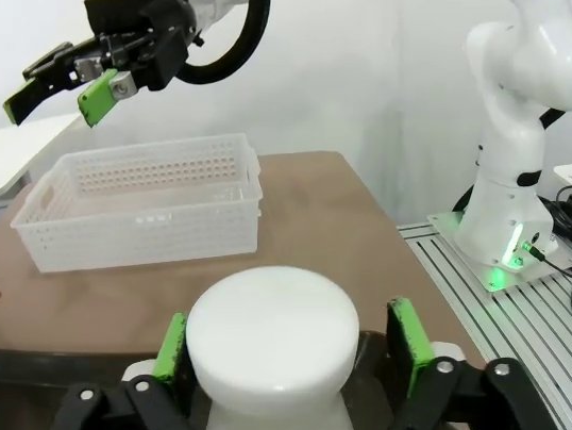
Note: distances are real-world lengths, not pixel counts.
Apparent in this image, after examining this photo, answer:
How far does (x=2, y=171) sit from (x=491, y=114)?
93.6cm

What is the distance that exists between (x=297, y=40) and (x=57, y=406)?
3.590 feet

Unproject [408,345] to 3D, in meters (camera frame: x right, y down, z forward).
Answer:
(0.039, 0.041, 0.113)

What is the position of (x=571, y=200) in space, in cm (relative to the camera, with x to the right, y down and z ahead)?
(66.0, -3.1, 72.0)

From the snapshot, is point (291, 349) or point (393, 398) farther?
point (393, 398)

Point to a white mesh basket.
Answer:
(139, 205)

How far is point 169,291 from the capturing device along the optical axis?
1.216 ft

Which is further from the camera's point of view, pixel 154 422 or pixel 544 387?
pixel 544 387

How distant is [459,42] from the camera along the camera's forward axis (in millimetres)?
1148

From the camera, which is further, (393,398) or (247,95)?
(247,95)

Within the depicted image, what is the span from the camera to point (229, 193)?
0.541m

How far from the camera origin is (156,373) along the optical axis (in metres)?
0.106

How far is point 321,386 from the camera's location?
0.095m

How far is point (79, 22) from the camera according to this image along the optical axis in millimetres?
913

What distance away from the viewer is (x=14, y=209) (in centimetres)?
52.3

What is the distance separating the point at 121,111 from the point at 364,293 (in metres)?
1.013

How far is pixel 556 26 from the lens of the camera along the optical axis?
0.371 meters

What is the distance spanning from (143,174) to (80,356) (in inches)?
13.27
